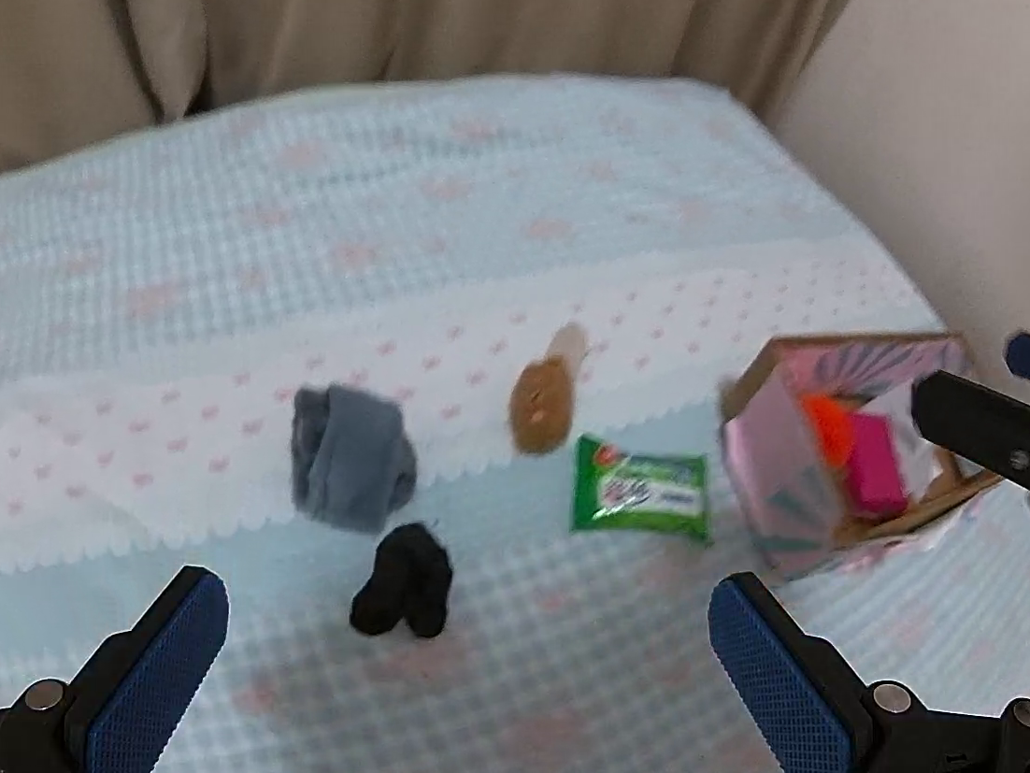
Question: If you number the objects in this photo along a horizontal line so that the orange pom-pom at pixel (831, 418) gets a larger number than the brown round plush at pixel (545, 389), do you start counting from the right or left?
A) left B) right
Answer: A) left

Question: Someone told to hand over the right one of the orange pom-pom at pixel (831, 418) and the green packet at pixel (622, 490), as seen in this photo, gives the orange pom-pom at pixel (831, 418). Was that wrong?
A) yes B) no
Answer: B) no

